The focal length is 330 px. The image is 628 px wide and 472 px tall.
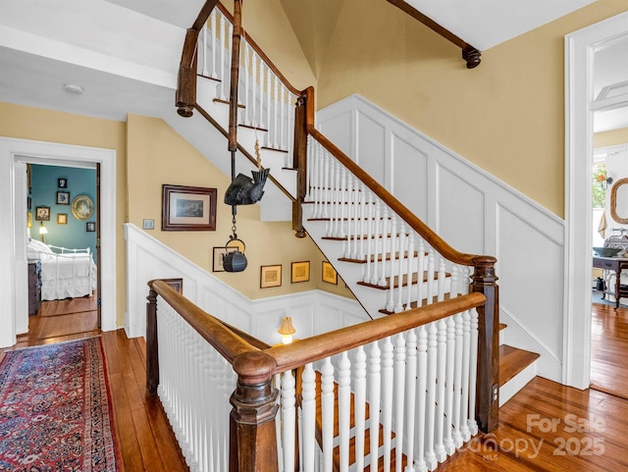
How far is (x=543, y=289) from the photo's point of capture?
2.65 m

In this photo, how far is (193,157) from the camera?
4156mm

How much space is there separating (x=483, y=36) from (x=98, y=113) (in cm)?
394

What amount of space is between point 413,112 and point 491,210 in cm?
139

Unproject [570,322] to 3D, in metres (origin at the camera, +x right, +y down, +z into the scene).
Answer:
(1.93, 0.65, 2.48)

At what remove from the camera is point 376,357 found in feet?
4.34

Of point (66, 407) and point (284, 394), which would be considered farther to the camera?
point (66, 407)

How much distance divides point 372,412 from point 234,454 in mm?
572

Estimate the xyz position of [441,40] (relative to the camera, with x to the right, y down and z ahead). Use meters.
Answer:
(1.27, -1.96, 3.31)

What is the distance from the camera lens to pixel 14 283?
3.50m

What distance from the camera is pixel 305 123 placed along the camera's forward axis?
11.2 ft

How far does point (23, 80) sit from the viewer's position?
2.89 metres

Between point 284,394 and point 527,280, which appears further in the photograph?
point 527,280

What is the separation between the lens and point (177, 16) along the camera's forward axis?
9.14ft

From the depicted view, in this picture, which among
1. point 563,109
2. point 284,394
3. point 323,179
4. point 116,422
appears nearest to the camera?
point 284,394

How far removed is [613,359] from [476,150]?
2138 millimetres

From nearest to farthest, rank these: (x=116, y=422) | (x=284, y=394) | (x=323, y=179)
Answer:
(x=284, y=394)
(x=116, y=422)
(x=323, y=179)

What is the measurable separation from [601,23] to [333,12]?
329 cm

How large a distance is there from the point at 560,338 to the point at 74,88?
4.65m

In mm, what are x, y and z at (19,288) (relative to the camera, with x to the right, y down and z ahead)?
(-3194, 563, 3576)

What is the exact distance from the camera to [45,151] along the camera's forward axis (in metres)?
3.53

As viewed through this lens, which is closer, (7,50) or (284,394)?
(284,394)

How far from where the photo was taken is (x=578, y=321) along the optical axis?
245 centimetres
